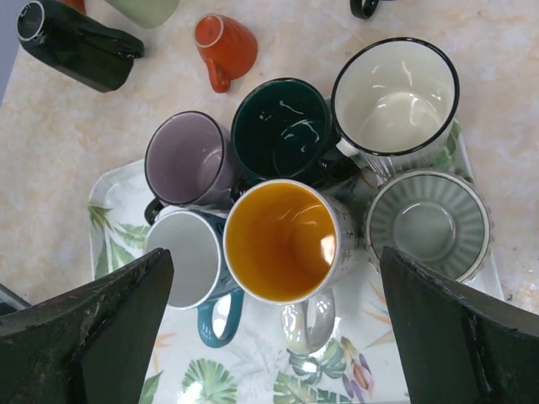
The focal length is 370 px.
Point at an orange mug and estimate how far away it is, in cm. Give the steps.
Position in the image: (226, 45)
Opposite edges: (202, 58), (255, 38)
Size in the image = √((255 − 202)² + (58 − 38)²) = 57 px
Actual size ≈ 6.5 cm
Depth = focal length × actual size ÷ size in the image = 370 × 6.5 ÷ 57 = 42.2 cm
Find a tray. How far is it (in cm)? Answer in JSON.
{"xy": [249, 372], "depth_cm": 38.3}
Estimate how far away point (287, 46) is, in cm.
40.8
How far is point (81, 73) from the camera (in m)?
0.453
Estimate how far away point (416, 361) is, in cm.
11.1
